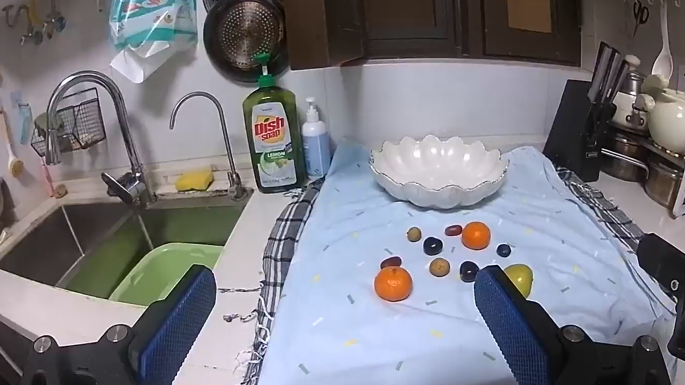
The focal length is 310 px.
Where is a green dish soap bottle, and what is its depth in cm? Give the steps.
Position in the image: (270, 107)
Opposite edges: (260, 54), (283, 191)
Size in pixels = √((283 − 260)² + (191 − 54)²) = 139 px
Physical size ≈ 29.3 cm
Distance from the camera = focal length × physical size / size in pixels = 310 × 29.3 / 139 = 65.3 cm
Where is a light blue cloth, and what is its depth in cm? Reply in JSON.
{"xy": [358, 370], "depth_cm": 27.2}
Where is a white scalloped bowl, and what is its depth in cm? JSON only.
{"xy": [432, 172], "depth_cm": 68.1}
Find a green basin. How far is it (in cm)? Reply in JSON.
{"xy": [163, 267], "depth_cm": 67.5}
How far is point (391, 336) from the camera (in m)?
0.31
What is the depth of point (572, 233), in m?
0.42
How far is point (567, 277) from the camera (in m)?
0.34
